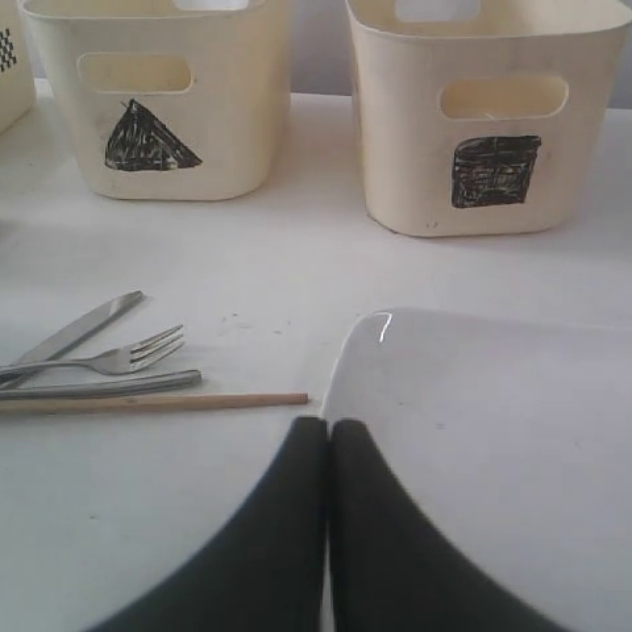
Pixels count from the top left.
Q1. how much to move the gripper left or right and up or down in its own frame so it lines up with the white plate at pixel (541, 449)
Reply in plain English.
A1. Shift 11.0 cm to the right and 11.7 cm down.

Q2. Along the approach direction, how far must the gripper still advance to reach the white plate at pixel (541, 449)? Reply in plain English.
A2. About 17.7 cm along the axis.

